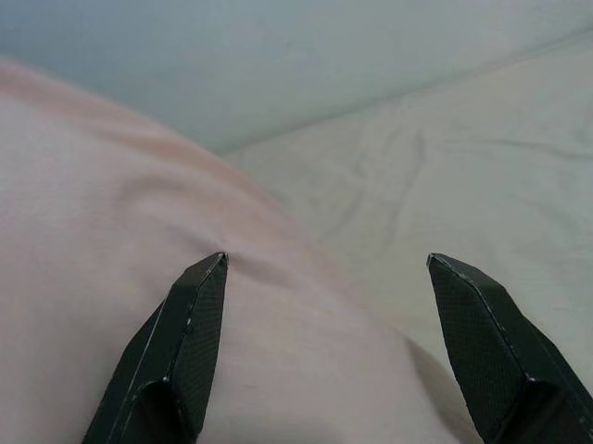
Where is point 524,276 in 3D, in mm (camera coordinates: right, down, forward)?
(265, 66, 428)

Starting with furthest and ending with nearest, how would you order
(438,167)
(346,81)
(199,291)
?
1. (346,81)
2. (438,167)
3. (199,291)

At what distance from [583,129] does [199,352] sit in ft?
2.425

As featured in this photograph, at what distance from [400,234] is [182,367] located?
49.0 centimetres

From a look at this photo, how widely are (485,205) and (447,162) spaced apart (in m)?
0.127

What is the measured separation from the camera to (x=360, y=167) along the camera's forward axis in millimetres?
689

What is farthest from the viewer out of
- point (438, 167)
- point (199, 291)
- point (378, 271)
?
point (438, 167)

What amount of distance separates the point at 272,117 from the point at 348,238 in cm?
43.9

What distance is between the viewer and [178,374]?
0.070 meters

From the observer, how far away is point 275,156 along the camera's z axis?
0.813m

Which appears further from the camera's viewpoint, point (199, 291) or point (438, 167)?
point (438, 167)

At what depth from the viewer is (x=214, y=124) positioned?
0.861 m

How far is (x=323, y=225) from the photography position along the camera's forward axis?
0.589 meters

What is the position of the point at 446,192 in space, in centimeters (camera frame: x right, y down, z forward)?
(23.1, -4.0, 57.2)

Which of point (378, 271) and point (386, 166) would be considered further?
point (386, 166)

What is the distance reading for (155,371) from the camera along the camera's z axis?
0.067 meters

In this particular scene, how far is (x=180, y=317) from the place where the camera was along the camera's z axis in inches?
3.00

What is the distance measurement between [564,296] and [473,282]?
1.323 feet

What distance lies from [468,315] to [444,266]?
0.018 metres

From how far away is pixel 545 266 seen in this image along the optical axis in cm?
43.1

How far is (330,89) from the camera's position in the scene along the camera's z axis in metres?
0.859

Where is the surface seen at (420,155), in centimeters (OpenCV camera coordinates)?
(22.3, -11.3, 66.6)

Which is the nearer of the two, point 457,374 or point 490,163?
point 457,374
